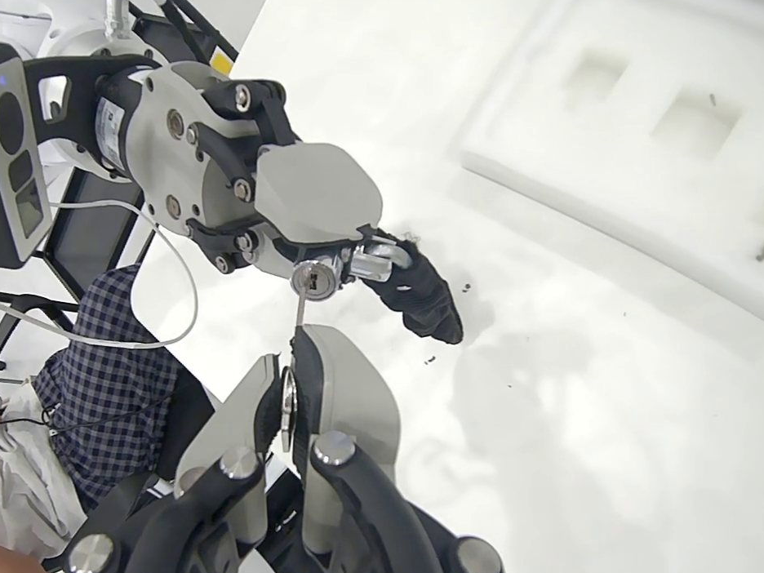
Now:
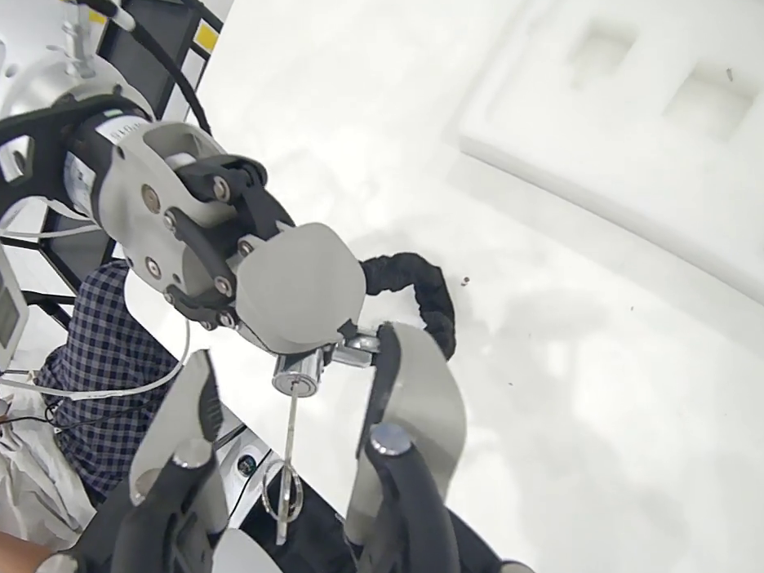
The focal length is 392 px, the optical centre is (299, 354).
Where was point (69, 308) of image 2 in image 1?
[72, 314]
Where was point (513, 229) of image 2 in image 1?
[512, 240]
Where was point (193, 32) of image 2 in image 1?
[209, 57]
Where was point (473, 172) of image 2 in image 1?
[474, 187]
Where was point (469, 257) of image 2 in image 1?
[470, 265]
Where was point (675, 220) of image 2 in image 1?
[664, 231]
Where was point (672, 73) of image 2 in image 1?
[660, 97]
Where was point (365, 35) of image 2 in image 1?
[375, 61]
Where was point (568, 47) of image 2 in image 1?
[563, 74]
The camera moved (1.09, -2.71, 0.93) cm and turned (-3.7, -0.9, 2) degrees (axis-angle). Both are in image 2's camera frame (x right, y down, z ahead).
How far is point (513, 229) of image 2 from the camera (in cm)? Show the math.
Same point in image 1: (512, 240)
Lens distortion: too large to triangulate
Depth ≈ 35.5 cm
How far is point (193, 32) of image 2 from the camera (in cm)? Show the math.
Same point in image 1: (209, 57)
Lens distortion: too large to triangulate
Depth ≈ 81.6 cm
